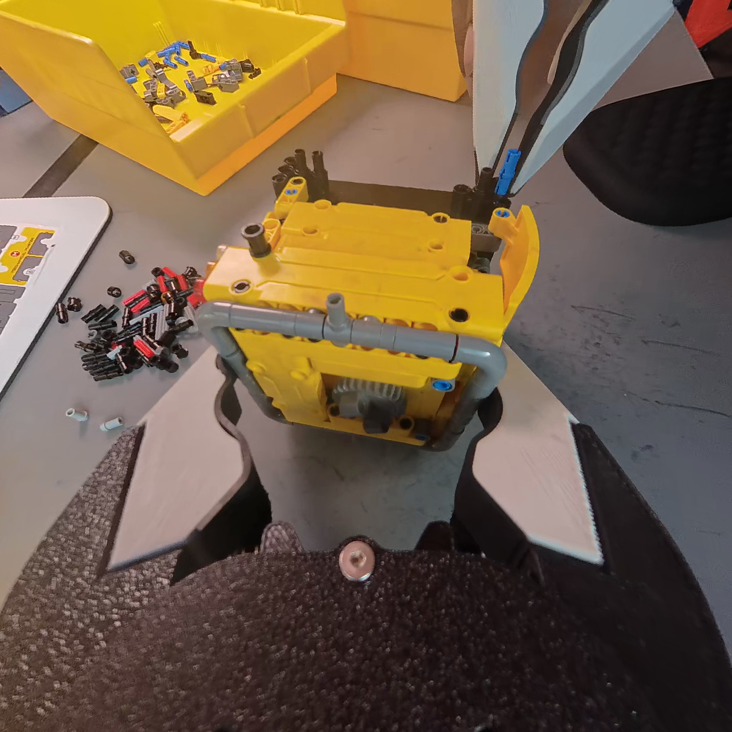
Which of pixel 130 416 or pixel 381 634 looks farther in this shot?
pixel 130 416

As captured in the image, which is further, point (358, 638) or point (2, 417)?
point (2, 417)

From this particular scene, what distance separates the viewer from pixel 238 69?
1.101 feet

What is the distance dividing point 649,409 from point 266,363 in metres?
0.192

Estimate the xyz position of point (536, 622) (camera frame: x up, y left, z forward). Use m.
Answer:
(-0.038, -0.025, 0.045)

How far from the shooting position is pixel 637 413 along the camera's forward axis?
0.161 metres

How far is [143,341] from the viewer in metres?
0.199

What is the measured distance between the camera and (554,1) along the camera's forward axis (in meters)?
0.367

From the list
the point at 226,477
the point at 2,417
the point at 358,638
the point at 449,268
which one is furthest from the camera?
the point at 2,417

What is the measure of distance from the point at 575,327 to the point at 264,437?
194 millimetres

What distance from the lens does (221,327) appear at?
0.315 ft

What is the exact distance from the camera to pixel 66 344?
209 millimetres

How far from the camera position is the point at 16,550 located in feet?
0.510

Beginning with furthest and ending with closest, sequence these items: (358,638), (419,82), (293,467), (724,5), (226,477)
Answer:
(724,5) > (419,82) > (293,467) > (226,477) > (358,638)

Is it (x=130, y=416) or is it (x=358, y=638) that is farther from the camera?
(x=130, y=416)

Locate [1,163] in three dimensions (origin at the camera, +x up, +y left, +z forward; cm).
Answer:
(20.6, 37.2, 31.3)

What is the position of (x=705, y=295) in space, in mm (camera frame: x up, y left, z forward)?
(43, -206, 187)

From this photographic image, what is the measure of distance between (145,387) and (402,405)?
0.168 m

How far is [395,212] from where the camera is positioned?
119mm

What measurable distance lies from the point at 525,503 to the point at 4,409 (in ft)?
0.944

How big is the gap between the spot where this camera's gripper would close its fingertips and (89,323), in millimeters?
204

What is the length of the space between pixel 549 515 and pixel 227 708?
62mm

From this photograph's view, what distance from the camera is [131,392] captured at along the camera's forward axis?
190 mm

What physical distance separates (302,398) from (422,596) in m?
0.086

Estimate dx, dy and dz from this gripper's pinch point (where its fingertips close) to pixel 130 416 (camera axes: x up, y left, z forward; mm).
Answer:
(-45, 140, 30)

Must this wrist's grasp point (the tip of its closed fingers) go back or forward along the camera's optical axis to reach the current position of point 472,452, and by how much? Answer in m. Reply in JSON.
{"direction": "back", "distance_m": 0.074}

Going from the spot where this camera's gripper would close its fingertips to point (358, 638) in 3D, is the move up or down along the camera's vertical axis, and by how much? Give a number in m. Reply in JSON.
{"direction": "down", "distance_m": 0.053}
